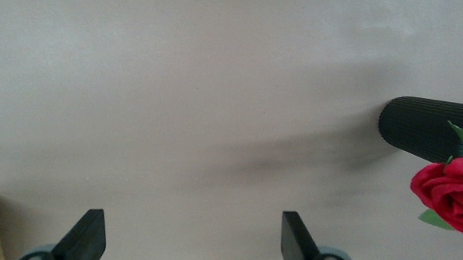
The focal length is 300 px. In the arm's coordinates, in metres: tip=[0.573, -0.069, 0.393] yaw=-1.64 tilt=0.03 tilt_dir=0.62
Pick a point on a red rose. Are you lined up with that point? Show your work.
Red rose: pixel (437, 184)
Where the gripper would land: (212, 119)
Error right in the picture ≈ 0.179 m
Error up in the picture ≈ -0.007 m
Picture right, in the arm's axes = (cos(yaw), sin(yaw)) = (cos(-1.64), sin(-1.64)) = (-0.069, -0.998)
Picture up, in the arm's axes = (-sin(yaw), cos(yaw)) = (0.998, -0.069)
Move = error right × picture right + error up × picture up = 0.179 × (-0.069, -0.998) + (-0.007) × (0.998, -0.069) = (-0.019, -0.178) m
New position = tip + move = (0.573, -0.069) + (-0.019, -0.178) = (0.554, -0.247) m
Length of the move = √((-0.019)² + (-0.178)²) = 0.179 m
Lined up (within 0.02 m)? 0.179 ≥ 0.02, so no
